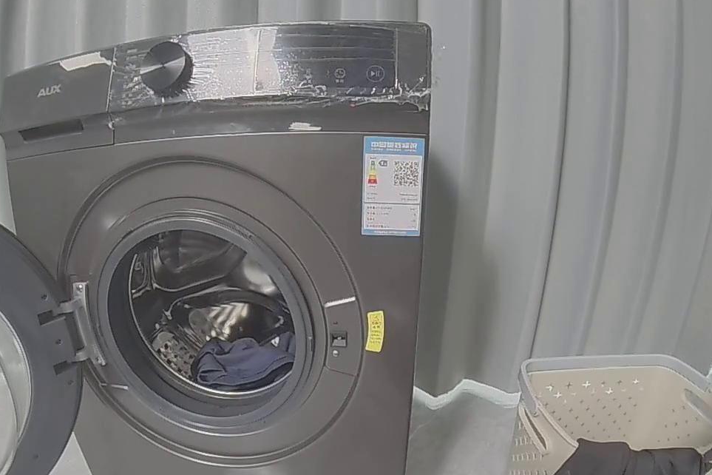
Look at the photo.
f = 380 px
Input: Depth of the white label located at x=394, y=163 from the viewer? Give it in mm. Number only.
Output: 412
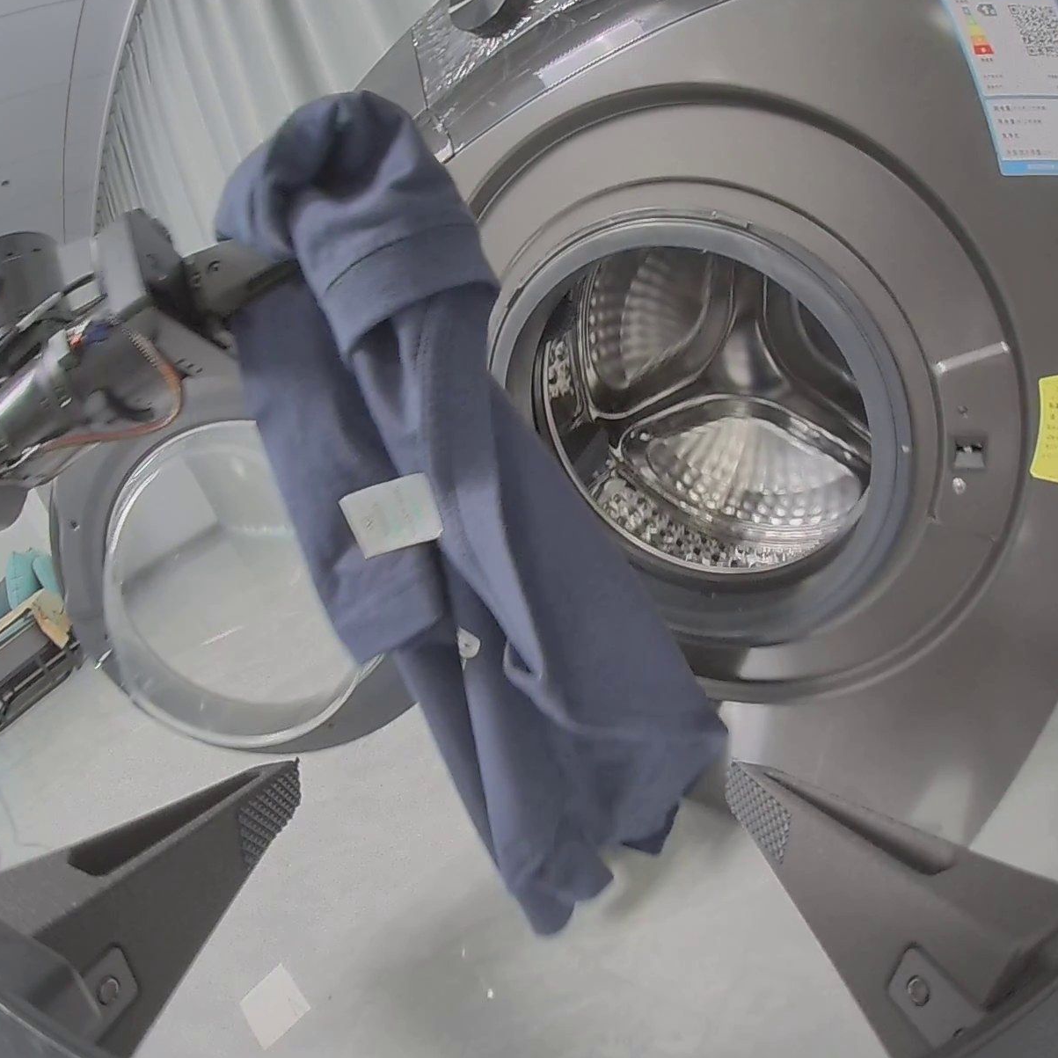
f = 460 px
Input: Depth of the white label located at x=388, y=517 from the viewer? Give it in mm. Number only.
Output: 182
